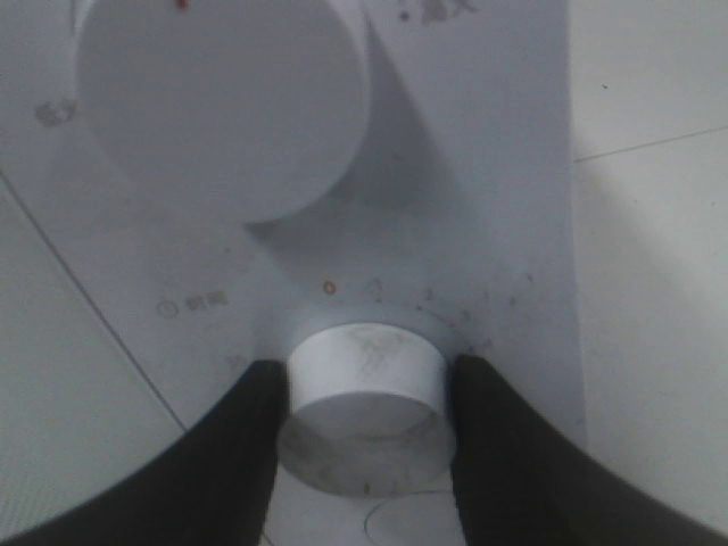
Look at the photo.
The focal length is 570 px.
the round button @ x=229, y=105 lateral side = Left
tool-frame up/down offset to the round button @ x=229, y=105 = Up by 6.3 centimeters
